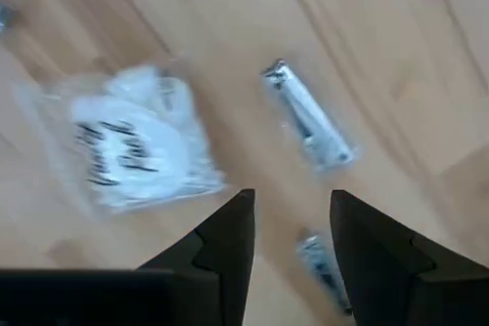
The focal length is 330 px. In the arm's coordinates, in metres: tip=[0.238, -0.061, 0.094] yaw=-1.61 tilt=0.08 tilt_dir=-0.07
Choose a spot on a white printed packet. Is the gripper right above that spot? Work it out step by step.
White printed packet: pixel (120, 125)
Going straight down, the gripper lands at: (278, 128)
Error right in the image ~ -0.090 m
Error up in the image ~ 0.007 m
Image right, in the arm's axes = (cos(yaw), sin(yaw)) = (cos(-1.61), sin(-1.61)) = (-0.039, -0.999)
Image up, in the arm's axes = (-sin(yaw), cos(yaw)) = (0.999, -0.039)
Move = error right * image right + error up * image up = -0.090 * (-0.039, -0.999) + 0.007 * (0.999, -0.039) = (0.011, 0.090) m
Target = tip + move = (0.238, -0.061) + (0.011, 0.090) = (0.249, 0.029) m
Distance to move = sqrt(0.011**2 + 0.090**2) = 0.091 m
Lined up (within 0.02 m)? 0.091 >= 0.02, so no
